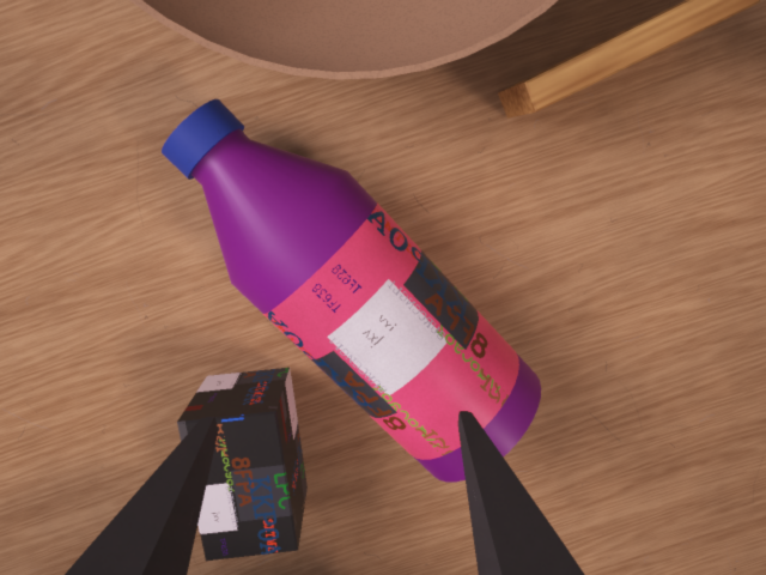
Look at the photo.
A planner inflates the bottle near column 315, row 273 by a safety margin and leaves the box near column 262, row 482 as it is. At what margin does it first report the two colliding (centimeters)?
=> 2.3 centimetres
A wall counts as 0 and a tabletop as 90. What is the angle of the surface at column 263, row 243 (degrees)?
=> 60 deg
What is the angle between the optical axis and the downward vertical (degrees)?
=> 14 deg
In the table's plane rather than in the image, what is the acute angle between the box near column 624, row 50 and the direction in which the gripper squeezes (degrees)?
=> 25 deg
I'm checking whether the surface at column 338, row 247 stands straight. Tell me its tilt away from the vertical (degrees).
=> 67 deg
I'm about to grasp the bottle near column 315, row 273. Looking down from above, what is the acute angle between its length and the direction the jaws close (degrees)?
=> 48 deg
